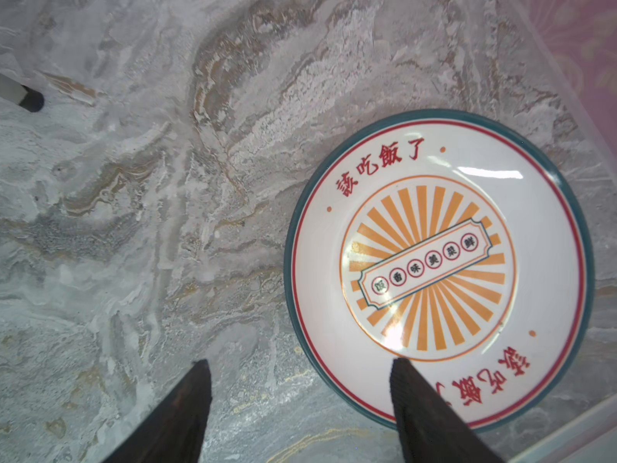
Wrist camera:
(1) What's the distance from my viewpoint to pixel (483, 367)?
Solution: About 18.9 centimeters.
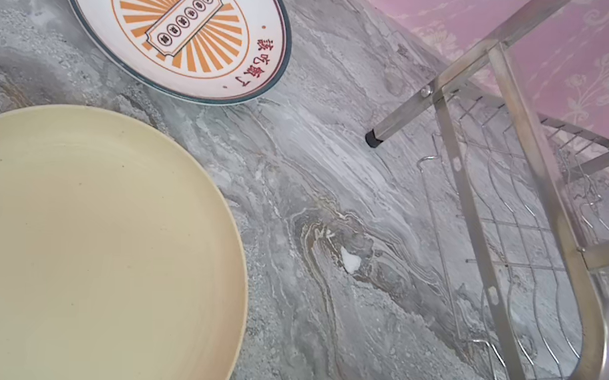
(2) What's the distance from my viewpoint to pixel (336, 35)?
Solution: About 49.7 centimeters.
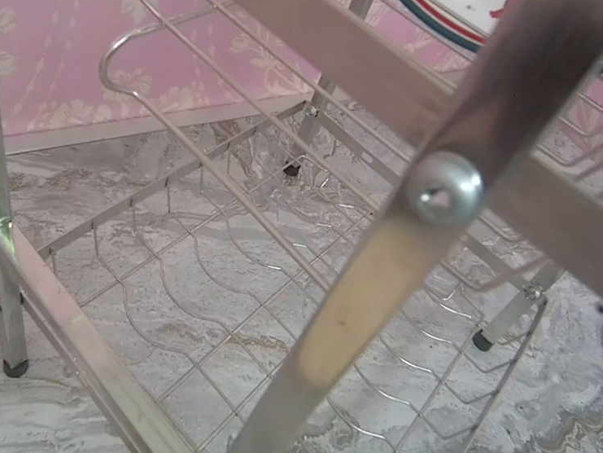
(3) What's the distance from my viewpoint to pixel (72, 99)?
Solution: About 50.0 centimeters.
